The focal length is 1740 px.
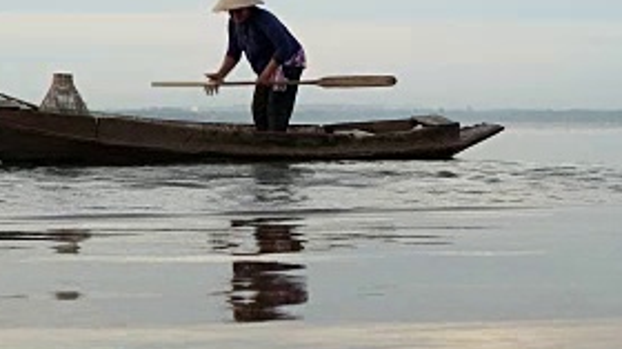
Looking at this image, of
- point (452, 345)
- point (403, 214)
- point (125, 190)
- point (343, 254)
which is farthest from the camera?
point (125, 190)

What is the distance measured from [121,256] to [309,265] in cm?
140

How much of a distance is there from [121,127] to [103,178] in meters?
2.93

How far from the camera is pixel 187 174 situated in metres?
21.9

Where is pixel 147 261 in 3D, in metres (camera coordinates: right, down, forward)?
(-0.99, 0.52, 10.54)

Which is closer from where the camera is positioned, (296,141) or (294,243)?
(294,243)

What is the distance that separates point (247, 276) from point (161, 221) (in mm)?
5039

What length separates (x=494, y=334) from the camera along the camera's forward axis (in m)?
7.16

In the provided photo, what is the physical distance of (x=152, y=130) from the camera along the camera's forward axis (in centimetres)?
2388

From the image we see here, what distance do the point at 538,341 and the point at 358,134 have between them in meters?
18.2

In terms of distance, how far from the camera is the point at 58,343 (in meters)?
6.78

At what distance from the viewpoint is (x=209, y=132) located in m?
23.7

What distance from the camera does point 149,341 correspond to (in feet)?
22.4

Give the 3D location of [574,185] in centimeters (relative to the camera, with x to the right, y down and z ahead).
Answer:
(317, 13, 2081)

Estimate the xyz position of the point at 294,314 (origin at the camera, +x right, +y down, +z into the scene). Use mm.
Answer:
(-74, 620, 7691)

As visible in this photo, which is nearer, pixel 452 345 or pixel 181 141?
pixel 452 345

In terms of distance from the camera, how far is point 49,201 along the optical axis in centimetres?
1710

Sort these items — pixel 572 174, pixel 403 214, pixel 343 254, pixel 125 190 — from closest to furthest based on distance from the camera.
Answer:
1. pixel 343 254
2. pixel 403 214
3. pixel 125 190
4. pixel 572 174

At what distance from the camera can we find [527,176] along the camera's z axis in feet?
75.7

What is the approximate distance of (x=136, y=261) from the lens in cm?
1055

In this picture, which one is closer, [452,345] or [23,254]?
[452,345]

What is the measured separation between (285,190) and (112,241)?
6713 millimetres

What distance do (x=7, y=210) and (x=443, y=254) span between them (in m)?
6.21
